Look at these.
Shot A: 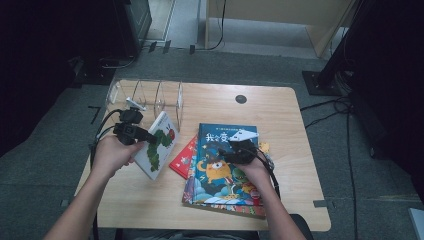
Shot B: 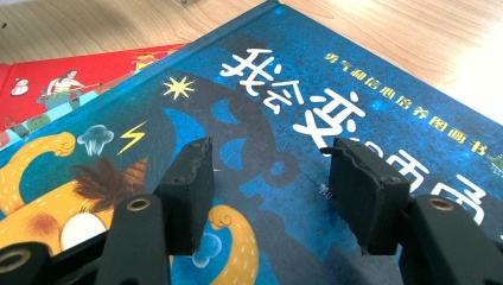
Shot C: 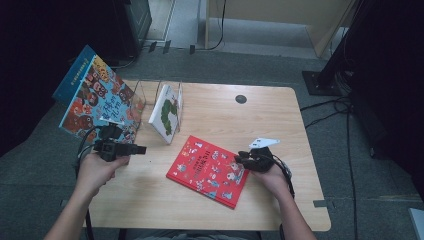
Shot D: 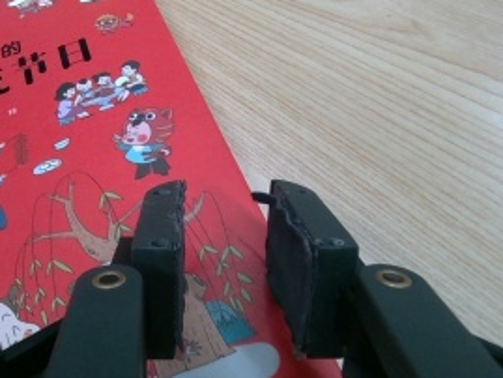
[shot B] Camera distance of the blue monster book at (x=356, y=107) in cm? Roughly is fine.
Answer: 13
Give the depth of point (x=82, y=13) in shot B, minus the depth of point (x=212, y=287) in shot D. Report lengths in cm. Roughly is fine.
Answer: 11
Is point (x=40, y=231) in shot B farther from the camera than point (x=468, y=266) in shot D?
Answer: no
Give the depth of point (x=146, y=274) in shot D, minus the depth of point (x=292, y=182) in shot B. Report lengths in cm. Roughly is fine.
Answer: -4
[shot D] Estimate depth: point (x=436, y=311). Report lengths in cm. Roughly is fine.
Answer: 6
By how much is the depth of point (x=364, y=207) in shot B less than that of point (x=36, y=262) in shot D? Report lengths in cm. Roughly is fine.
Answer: 4
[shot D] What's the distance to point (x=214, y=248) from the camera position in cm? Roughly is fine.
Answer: 12
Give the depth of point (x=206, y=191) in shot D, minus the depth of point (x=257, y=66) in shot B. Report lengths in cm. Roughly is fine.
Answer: -2
